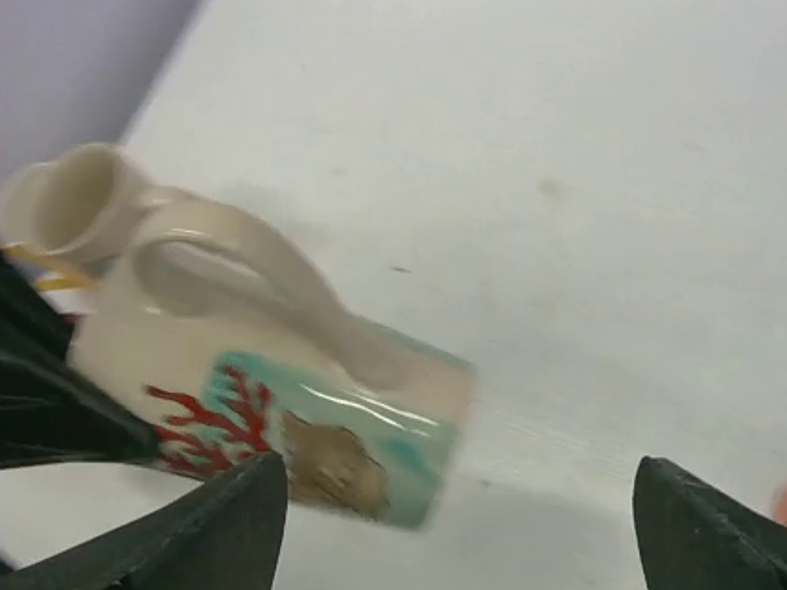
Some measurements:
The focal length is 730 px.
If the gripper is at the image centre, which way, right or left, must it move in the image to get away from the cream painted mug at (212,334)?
Right
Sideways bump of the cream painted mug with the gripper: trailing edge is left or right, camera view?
Right
